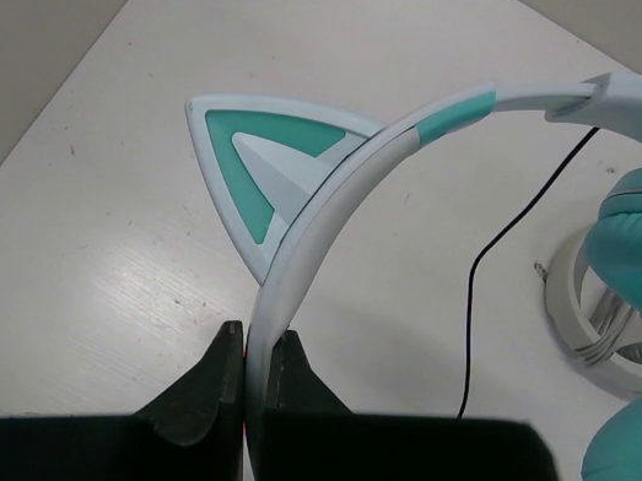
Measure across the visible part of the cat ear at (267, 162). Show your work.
Actual span ≈ 4.0 cm
Opposite edges: (190, 102), (310, 195)
Span in the image = √((310 − 190)² + (195 − 102)²) = 152 px
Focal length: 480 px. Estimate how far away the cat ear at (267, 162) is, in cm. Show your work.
Distance = focal length × actual span / span in the image = 480 × 4.0 / 152 = 12.6 cm
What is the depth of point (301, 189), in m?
0.13
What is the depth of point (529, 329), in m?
0.52
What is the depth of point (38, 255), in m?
0.45
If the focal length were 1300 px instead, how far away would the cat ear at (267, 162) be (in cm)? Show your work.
Distance = focal length × actual span / span in the image = 1300 × 4.0 / 152 = 34.2 cm
